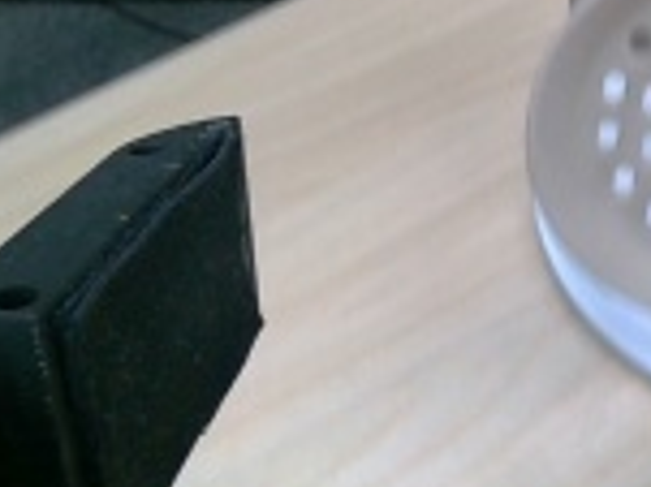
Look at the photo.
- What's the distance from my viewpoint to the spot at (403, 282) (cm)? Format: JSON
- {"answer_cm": 38}
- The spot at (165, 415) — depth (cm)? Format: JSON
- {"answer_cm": 9}
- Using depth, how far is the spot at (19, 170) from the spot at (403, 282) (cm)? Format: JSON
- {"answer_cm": 20}
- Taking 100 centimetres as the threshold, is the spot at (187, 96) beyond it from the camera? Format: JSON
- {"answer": false}
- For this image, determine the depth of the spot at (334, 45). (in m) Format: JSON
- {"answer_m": 0.46}
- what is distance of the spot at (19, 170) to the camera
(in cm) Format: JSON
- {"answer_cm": 47}
